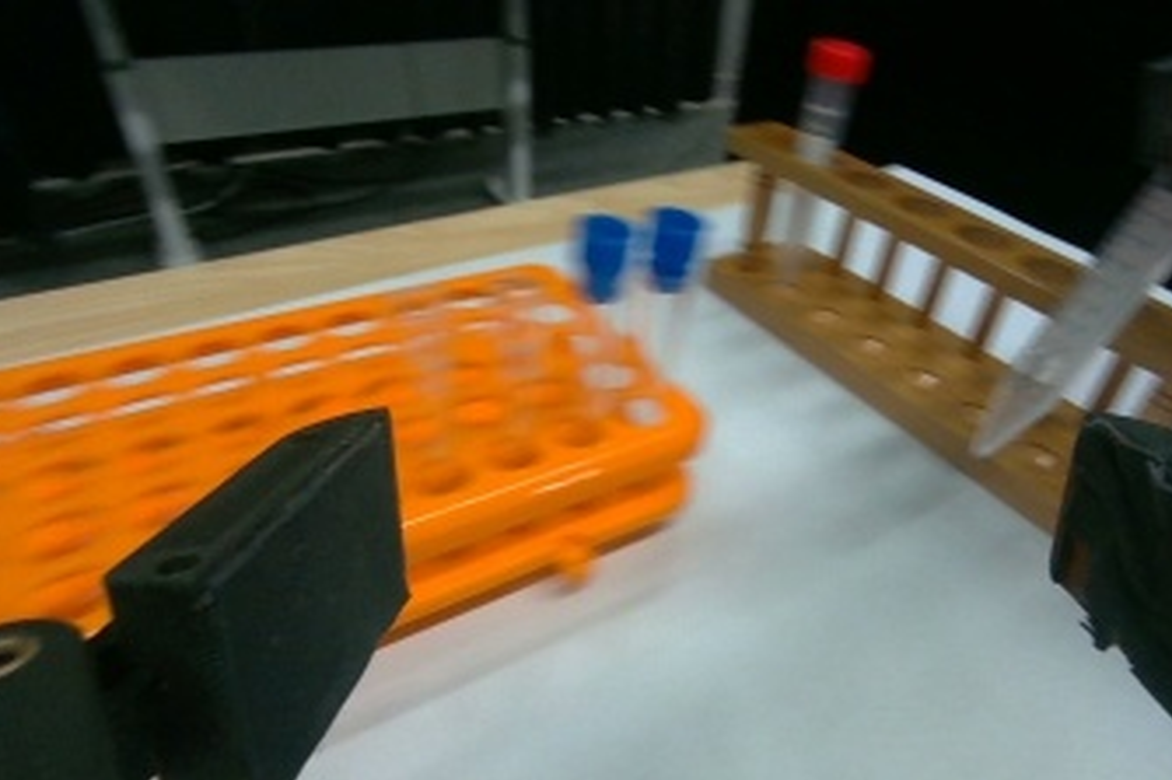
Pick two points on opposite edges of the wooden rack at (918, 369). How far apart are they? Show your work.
Real size ~ 9.0 cm
Edge pixels: (913, 435), (1009, 232)
Apparent size = sqrt((1009 - 913)**2 + (435 - 232)**2) = 225 px
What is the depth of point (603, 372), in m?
0.226
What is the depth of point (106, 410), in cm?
22.7
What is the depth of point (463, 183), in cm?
197.5
